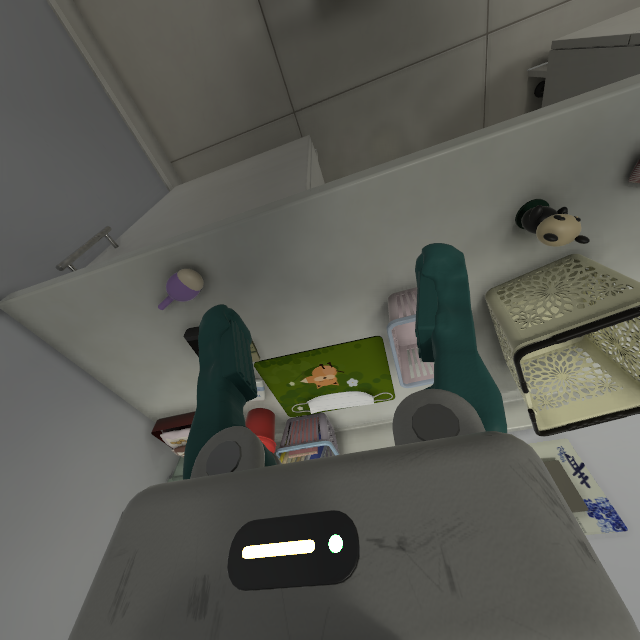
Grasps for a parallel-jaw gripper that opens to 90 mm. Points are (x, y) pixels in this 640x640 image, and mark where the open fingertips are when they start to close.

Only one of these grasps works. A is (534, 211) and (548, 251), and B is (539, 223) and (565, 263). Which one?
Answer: A

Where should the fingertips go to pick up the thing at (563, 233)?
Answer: [[538, 206], [565, 248]]

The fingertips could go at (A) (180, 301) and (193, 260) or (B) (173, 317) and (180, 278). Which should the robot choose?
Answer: A

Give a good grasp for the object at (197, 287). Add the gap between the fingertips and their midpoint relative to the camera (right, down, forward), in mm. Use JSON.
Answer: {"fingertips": [[164, 269], [207, 291]], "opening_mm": 67, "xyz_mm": [-203, -60, 448]}

